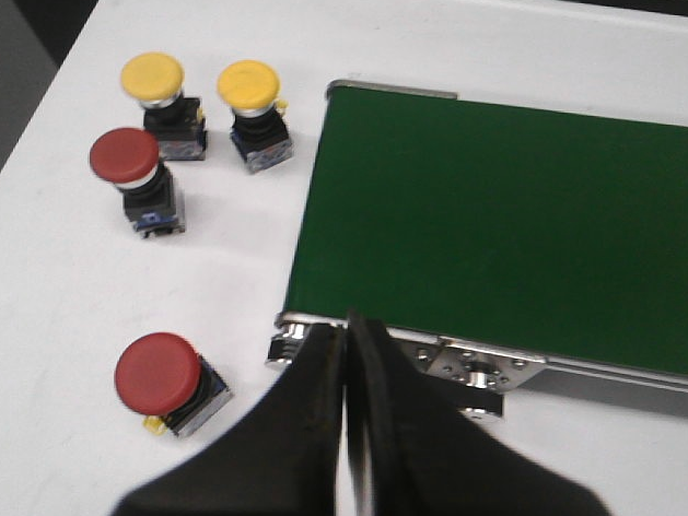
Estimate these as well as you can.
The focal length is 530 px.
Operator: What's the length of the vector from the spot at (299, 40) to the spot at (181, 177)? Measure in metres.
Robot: about 0.153 m
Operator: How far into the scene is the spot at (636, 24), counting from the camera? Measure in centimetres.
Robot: about 44.1 cm
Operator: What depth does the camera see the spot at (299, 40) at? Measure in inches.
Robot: about 17.0 in
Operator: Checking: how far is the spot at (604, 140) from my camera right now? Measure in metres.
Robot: about 0.308 m
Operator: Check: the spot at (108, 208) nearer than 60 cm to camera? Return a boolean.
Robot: true
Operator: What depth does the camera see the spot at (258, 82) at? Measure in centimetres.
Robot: about 32.1 cm
